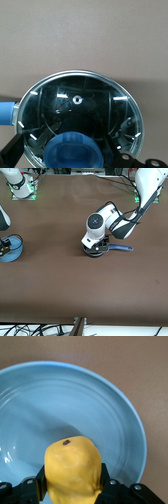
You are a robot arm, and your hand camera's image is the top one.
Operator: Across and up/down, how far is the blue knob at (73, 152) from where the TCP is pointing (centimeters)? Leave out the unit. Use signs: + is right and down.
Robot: +1.2, +0.5
